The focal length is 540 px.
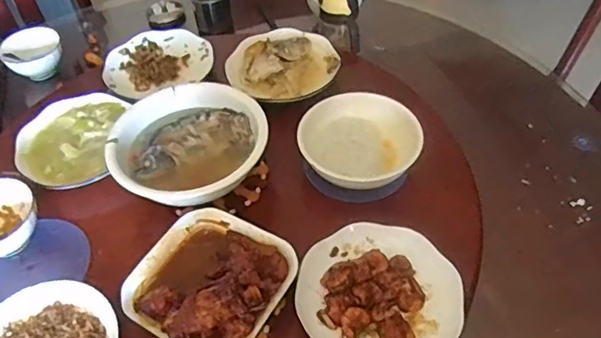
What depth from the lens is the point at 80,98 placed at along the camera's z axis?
0.860 m

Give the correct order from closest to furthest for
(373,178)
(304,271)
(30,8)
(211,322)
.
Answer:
(211,322) → (304,271) → (373,178) → (30,8)

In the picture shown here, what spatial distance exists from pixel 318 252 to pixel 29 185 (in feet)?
1.348

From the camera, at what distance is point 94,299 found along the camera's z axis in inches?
25.86

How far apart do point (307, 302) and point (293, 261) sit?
0.052 m

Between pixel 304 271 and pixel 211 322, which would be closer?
pixel 211 322

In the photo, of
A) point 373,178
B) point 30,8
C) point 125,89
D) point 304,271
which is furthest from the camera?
point 30,8

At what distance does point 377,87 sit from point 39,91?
0.654 meters

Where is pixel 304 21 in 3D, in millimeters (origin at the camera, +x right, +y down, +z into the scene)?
(8, -311, 1131)

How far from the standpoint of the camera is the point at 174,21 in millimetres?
1159

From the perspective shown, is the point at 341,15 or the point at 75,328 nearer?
the point at 75,328

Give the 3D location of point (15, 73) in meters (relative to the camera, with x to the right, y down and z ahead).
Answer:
(-0.535, -0.179, 1.001)

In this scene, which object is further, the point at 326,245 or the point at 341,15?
the point at 341,15

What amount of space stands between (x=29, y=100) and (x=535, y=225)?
93.4cm

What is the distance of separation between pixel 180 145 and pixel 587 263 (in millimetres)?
583

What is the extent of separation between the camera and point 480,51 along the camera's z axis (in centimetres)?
107.3

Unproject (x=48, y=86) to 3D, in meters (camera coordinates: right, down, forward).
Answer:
(-0.492, -0.162, 1.042)

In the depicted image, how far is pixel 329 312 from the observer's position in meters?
0.618

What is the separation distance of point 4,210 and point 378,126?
1.784 feet

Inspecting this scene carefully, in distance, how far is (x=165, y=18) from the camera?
1.149 metres

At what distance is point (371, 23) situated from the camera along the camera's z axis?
109.4cm

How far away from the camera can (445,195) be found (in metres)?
0.737

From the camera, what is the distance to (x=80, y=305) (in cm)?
65.5
